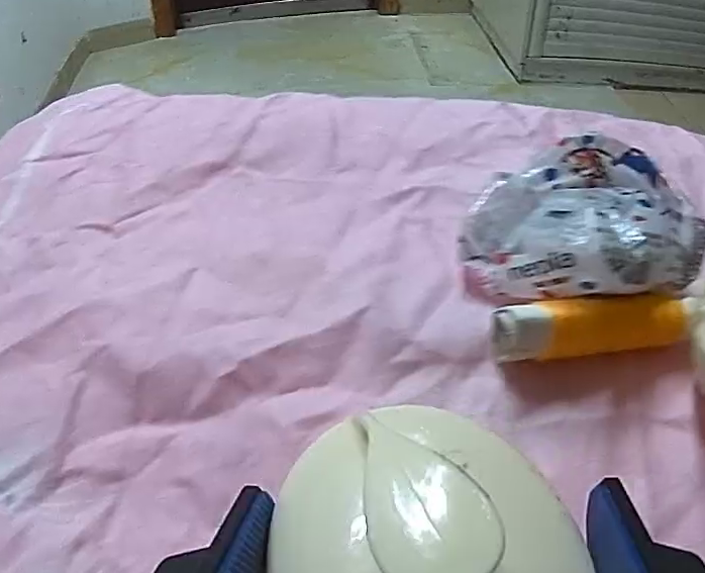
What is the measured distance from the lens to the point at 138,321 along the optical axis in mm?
161

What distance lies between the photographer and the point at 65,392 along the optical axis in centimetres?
14.6

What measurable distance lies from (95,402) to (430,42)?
80.89 inches

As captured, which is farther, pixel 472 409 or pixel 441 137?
pixel 441 137

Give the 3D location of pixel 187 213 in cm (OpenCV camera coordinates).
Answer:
(-5.3, -2.4, 19.4)

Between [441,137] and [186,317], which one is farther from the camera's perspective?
[441,137]

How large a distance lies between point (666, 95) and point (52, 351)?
2050 mm

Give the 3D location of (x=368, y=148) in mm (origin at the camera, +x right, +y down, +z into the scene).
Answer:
(5, -49, 215)

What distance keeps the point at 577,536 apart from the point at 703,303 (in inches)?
2.62

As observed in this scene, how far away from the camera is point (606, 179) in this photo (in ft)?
0.53

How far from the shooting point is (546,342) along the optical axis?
0.464ft

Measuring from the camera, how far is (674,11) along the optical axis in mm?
1605

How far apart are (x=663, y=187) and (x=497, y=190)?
0.158 feet

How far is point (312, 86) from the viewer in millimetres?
1787

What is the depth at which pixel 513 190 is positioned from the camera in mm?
168

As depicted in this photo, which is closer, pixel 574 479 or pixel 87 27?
pixel 574 479

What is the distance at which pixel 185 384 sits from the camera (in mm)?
148

